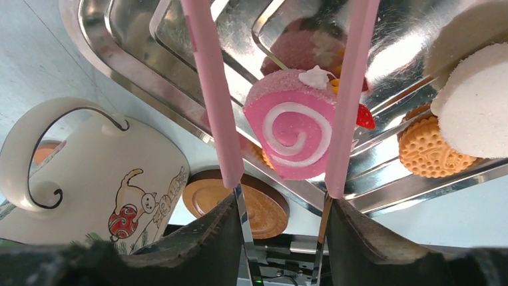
I need to know whether the pink cake near 289,109 is less than 2 cm from the hand's fingertips. True or false?
False
how far ahead along the gripper direction is the grey rectangular metal tray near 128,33
(in centimeters) Reply in plain English.
Roughly 8.5 cm.
